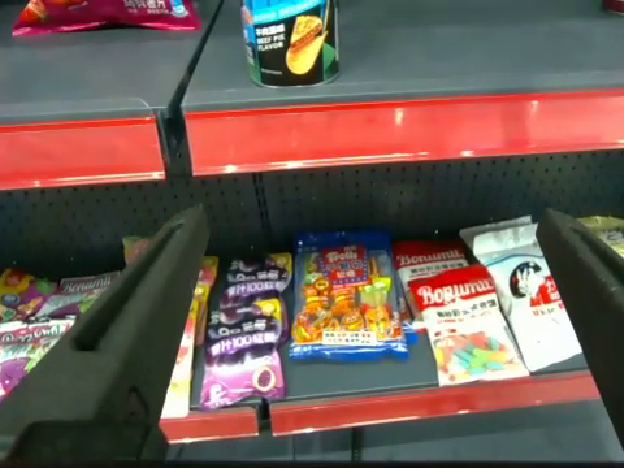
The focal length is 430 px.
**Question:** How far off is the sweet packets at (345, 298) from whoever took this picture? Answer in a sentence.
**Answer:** From the viewpoint of this photo, the sweet packets at (345, 298) are 24.7 inches away.

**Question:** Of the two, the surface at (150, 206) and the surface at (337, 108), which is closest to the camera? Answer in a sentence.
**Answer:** Comparing how far the surface at (150, 206) and the surface at (337, 108) are from the camera, the nearer is the surface at (337, 108).

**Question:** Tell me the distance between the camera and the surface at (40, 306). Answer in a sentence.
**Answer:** Along the camera's viewing axis, the surface at (40, 306) is 28.0 inches out.

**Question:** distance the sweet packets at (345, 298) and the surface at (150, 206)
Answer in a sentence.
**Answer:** The distance from the sweet packets at (345, 298) to the surface at (150, 206) is 13.9 inches.

